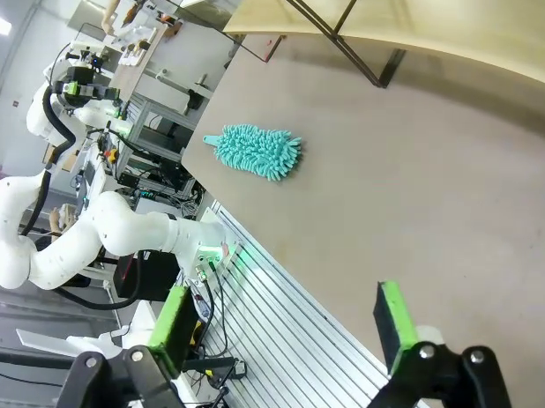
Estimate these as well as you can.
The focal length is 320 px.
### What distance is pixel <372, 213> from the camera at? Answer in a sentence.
The camera sees pixel <372, 213> at a depth of 20.0 inches.

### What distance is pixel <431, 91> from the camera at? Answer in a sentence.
The camera sees pixel <431, 91> at a depth of 18.7 inches.

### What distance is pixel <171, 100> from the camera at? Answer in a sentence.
The camera sees pixel <171, 100> at a depth of 135.1 inches.

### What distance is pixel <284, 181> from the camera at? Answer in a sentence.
The camera sees pixel <284, 181> at a depth of 26.6 inches.

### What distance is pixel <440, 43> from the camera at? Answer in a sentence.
The camera sees pixel <440, 43> at a depth of 12.3 inches.

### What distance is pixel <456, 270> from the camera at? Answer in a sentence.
The camera sees pixel <456, 270> at a depth of 15.2 inches.

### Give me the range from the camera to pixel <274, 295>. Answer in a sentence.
The depth of pixel <274, 295> is 31.4 inches.

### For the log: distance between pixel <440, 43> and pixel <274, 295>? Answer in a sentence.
Pixel <440, 43> and pixel <274, 295> sit about 26.7 inches from each other.

